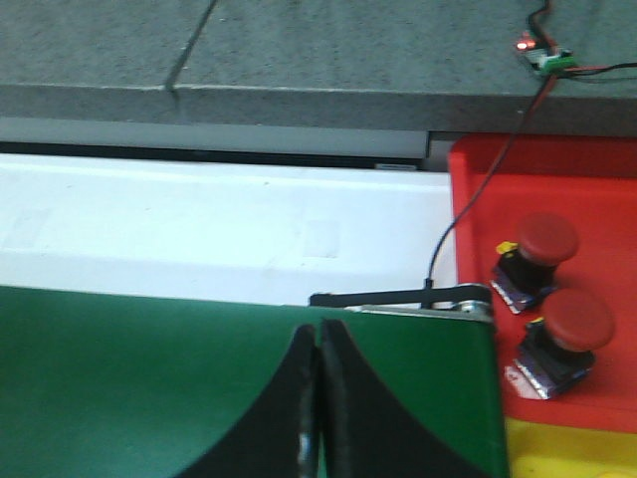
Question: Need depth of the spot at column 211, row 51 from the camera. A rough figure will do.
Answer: About 0.45 m

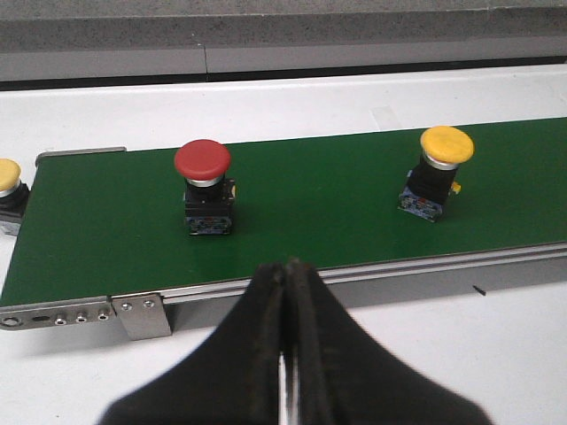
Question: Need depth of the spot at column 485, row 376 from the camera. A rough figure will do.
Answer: About 0.36 m

